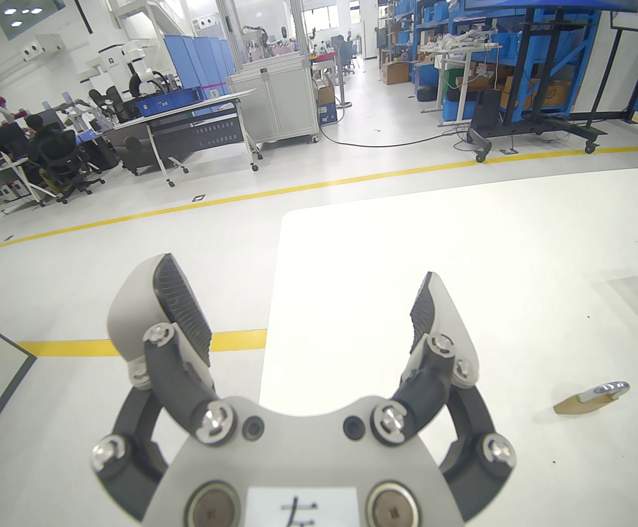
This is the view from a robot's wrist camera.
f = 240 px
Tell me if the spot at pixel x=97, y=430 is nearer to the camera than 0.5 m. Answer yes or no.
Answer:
No.
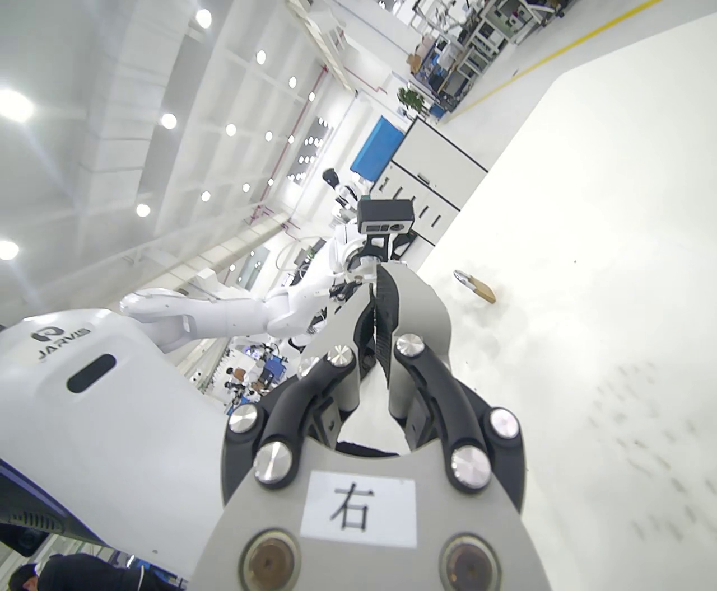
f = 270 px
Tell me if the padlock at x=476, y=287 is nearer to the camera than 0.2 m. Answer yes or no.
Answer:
No.
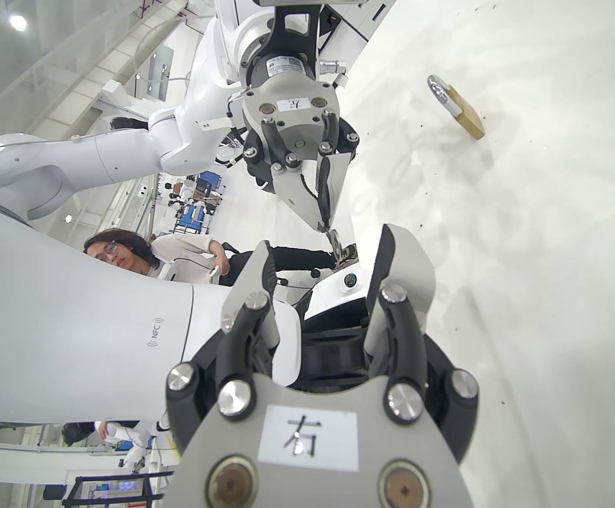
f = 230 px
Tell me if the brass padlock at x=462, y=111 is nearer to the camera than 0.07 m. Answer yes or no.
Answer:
No.
